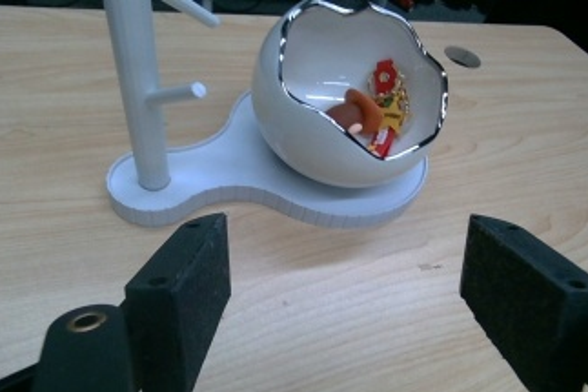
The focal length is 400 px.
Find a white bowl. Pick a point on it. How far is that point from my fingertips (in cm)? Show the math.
Where the fingertips would meet: pixel (343, 245), depth ≈ 11.4 cm
White bowl: pixel (326, 44), depth ≈ 29.7 cm
Forward = object depth − fingertip depth = 29.7 − 11.4 = 18.3 cm
Right of the fingertips ≈ 0.3 cm
Down from the fingertips ≈ -13.9 cm
Total distance = √(forward² + right² + down²) = √(18.3² + 0.3² + (-13.9)²) = 23.0 cm
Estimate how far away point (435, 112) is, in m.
0.28
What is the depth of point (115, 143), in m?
0.29
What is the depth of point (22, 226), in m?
0.24
